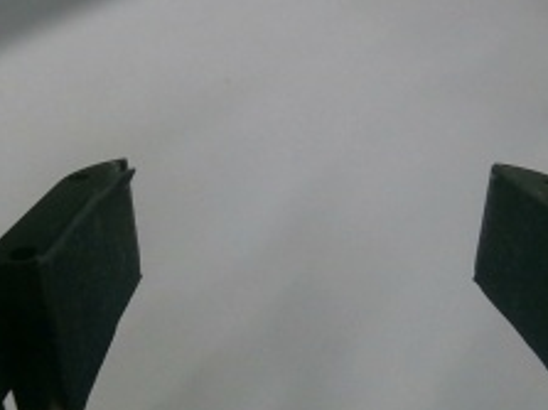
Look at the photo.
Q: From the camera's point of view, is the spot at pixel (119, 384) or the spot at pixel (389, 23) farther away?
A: The spot at pixel (389, 23)
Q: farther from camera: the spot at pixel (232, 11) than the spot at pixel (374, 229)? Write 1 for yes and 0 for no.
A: 1
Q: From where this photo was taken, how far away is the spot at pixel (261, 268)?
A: 17.3 centimeters
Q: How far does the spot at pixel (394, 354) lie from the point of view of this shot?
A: 16.4 centimeters
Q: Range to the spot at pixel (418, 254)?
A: 18.4 centimeters
